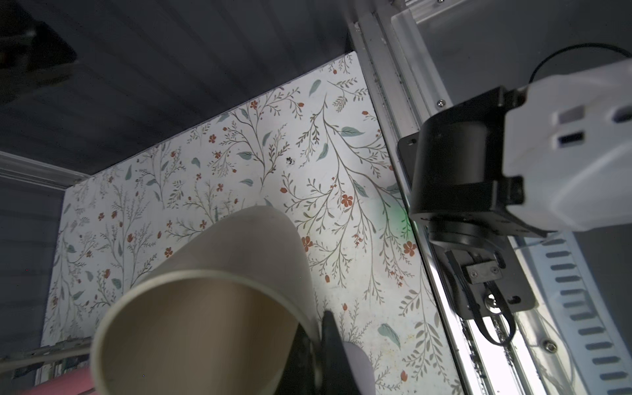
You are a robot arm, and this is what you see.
Okay, the spot at pixel (105, 334) versus the spot at pixel (435, 253): which one's closer to the camera?
The spot at pixel (105, 334) is closest.

Could you tell me how far apart the spot at pixel (105, 334) and the spot at pixel (435, 253) really are?
My estimate is 26.5 cm.

What distance separates the spot at pixel (479, 26) from the spot at pixel (105, 252)?
Straight line: 70.9 cm.

How far into the scene is the spot at pixel (172, 77), counting from the camera?
37.4 cm from the camera.

need distance the spot at pixel (567, 297) to the spot at pixel (172, 77)
57.7 cm or so.

How far away from the viewer does the spot at pixel (497, 233) sit?
Close to 14.1 cm.

How far away does the spot at pixel (479, 26) sit from the point where this was shot?
About 29.5 cm.

